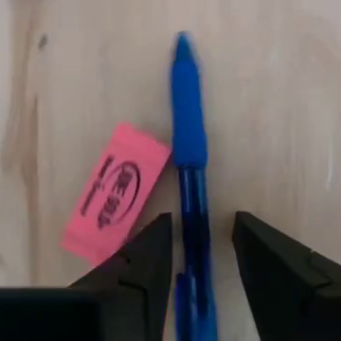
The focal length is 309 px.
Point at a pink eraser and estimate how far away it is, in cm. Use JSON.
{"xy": [116, 192], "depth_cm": 9.0}
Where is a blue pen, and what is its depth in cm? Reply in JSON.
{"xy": [189, 124], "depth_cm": 8.8}
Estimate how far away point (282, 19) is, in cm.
9.1
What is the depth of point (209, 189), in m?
0.092
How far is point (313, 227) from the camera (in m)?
0.094
